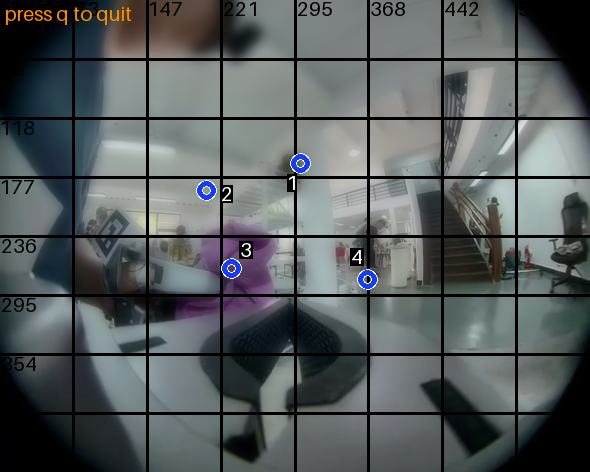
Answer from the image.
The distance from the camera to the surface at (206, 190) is 3.7 metres.
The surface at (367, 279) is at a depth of 2.9 metres.
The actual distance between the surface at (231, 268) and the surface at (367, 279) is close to 3.4 metres.
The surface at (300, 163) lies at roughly 1.5 metres from the camera.
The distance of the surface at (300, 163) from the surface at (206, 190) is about 3.5 metres.
